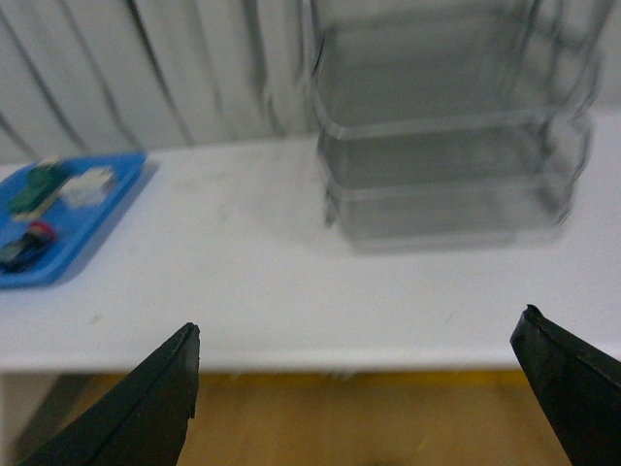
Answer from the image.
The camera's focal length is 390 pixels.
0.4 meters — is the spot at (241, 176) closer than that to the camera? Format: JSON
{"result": false}
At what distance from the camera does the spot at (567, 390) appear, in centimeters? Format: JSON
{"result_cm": 8.2}
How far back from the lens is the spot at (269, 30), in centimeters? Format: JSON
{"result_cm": 57.5}
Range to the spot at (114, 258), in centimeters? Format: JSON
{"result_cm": 54.7}
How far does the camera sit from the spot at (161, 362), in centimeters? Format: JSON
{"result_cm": 8.2}
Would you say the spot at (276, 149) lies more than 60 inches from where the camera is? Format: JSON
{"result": false}
